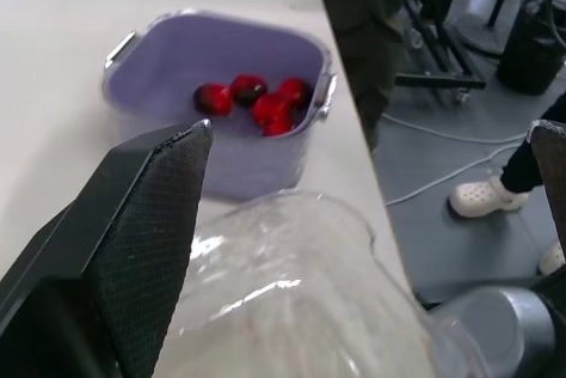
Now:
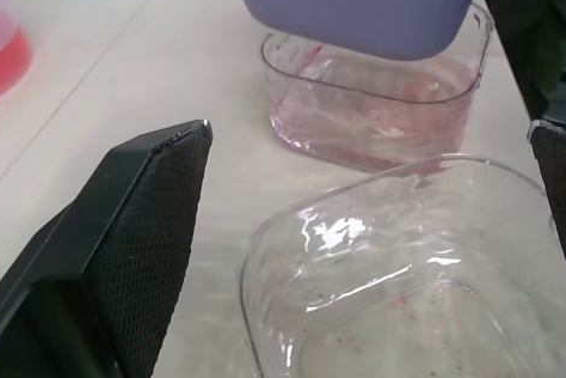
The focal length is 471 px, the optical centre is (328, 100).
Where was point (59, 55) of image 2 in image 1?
out of view
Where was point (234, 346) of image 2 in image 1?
out of view
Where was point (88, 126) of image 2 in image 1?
out of view
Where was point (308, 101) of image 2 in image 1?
hidden
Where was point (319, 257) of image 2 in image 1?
hidden
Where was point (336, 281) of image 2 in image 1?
[182, 318]
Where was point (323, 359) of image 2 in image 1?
out of view
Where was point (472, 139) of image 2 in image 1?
[314, 163]
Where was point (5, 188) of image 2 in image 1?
out of view
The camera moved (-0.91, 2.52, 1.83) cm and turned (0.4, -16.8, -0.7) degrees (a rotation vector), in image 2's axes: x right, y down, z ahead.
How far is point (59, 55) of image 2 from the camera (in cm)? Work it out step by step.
Match in image 1: out of view, so can't triangulate
Depth by eye ≈ 46.2 cm
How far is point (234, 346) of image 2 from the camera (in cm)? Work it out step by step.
Match in image 1: out of view, so can't triangulate
Depth by eye ≈ 23.5 cm
